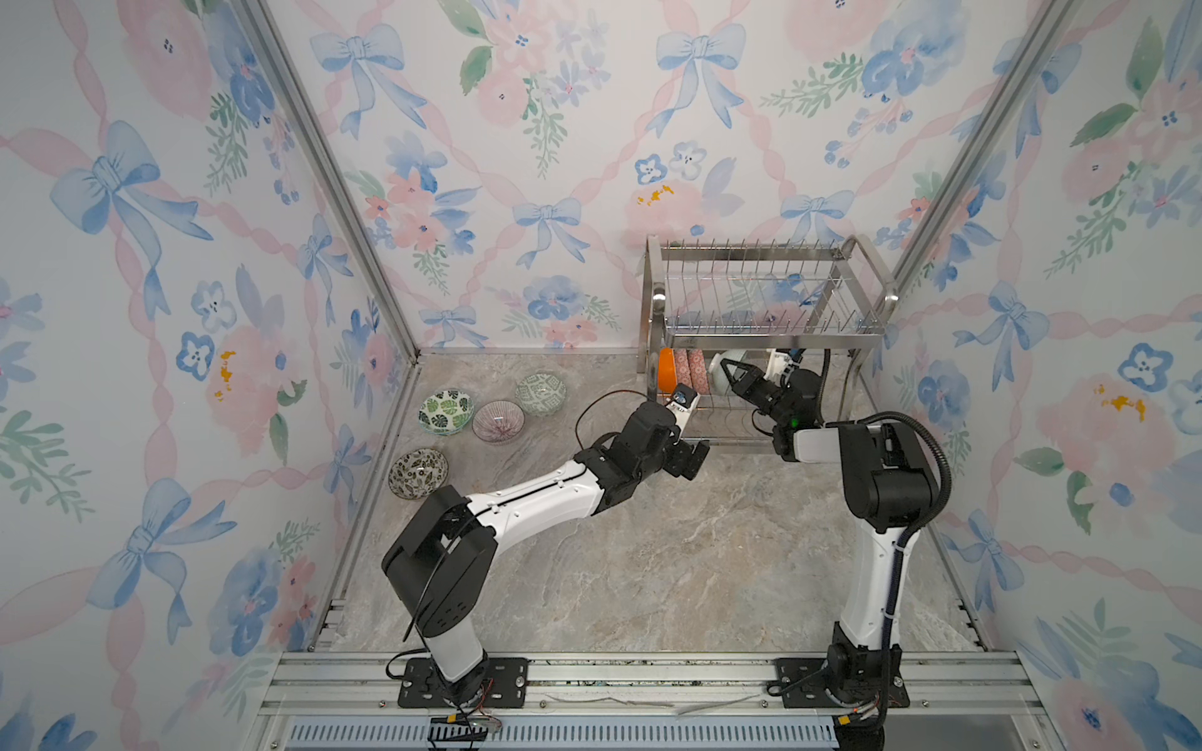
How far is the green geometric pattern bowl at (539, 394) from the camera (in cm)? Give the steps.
Edge pixels: (522, 377), (556, 411)
Actual size ≈ 11.4 cm
Size in the image = √((556 - 522)² + (411 - 377)²) = 48 px
Focal length ≈ 470 px
Distance = focal length × actual size / size in the image = 470 × 11.4 / 48 = 111.6 cm
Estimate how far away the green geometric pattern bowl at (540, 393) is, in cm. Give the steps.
Edge pixels: (524, 409), (556, 377)
Actual size ≈ 10.8 cm
Size in the image = √((556 - 524)² + (409 - 377)²) = 45 px
Distance = focal length × actual size / size in the image = 470 × 10.8 / 45 = 112.8 cm
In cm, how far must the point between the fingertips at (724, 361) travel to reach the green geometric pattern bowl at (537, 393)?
43.8
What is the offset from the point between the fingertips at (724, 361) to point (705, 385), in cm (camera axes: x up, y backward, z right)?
-5.2, -3.2, -3.4
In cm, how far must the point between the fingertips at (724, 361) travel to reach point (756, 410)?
13.3
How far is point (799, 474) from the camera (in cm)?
100.7
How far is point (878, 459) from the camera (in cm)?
60.4
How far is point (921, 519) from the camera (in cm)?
58.9
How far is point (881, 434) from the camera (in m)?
0.653
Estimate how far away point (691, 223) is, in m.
1.006
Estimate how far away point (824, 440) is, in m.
0.736
